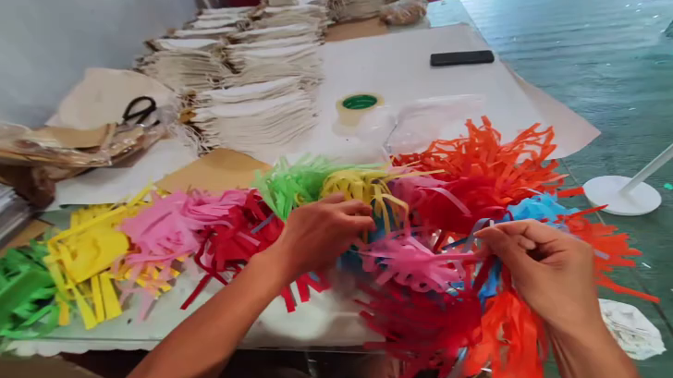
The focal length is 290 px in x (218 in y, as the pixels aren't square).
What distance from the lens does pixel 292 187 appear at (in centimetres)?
44.1

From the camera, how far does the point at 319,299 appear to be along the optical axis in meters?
0.37

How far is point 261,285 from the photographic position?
28.4cm

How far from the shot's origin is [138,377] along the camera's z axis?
245 mm

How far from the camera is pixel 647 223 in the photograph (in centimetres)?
124.0

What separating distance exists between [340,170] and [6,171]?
0.75 m

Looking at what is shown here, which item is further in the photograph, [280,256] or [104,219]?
[104,219]

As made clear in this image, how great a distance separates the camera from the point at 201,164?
67.8 centimetres

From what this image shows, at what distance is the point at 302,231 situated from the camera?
1.031ft

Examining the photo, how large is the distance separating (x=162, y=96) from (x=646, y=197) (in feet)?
6.44

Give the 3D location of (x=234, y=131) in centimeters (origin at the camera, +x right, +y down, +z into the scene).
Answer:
(-20.0, -14.6, 61.7)

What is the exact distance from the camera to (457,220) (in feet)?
1.26

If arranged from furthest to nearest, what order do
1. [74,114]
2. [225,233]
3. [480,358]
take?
[74,114], [225,233], [480,358]

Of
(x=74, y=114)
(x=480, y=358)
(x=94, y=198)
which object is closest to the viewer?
(x=480, y=358)

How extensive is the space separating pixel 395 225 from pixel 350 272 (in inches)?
4.29

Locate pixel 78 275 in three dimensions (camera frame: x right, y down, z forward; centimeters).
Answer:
(-41.6, 18.5, 47.3)

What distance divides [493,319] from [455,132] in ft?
1.50

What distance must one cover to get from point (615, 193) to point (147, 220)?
1.77 meters

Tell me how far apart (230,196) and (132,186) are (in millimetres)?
274

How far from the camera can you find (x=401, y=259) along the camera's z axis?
1.101ft

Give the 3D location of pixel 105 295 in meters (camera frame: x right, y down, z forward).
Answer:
(-0.364, 0.223, 0.454)
